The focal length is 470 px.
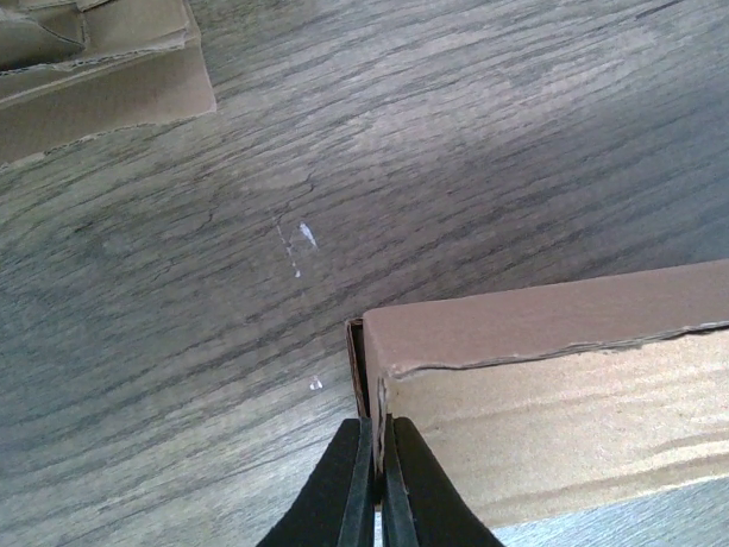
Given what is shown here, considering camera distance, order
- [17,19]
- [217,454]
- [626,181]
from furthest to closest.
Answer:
[626,181]
[217,454]
[17,19]

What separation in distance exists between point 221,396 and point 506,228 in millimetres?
141

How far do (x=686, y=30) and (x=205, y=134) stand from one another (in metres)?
0.233

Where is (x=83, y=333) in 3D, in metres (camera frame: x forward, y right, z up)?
(0.194, -0.116, -0.025)

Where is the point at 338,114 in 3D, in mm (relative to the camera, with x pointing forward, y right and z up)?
(208, -12, 71)

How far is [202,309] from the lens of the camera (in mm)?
197

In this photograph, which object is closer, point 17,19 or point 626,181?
point 17,19

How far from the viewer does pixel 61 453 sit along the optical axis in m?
0.188

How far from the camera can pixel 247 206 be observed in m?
0.202

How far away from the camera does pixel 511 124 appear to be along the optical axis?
211mm

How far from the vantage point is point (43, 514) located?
0.608ft

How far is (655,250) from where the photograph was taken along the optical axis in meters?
0.207

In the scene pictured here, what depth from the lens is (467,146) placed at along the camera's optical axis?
0.209 meters

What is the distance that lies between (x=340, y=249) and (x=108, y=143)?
11.1 centimetres

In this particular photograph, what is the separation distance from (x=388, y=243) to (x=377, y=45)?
9.2 centimetres

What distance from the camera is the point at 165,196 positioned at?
0.201 meters

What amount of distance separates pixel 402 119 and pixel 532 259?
8.5 centimetres

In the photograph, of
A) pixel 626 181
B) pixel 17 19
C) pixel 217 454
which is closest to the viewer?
pixel 17 19

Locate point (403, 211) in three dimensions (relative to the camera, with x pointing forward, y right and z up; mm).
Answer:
(205, 17, 27)

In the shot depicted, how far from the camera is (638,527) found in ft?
0.637

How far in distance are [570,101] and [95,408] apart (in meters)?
0.247

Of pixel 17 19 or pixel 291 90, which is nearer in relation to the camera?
pixel 17 19
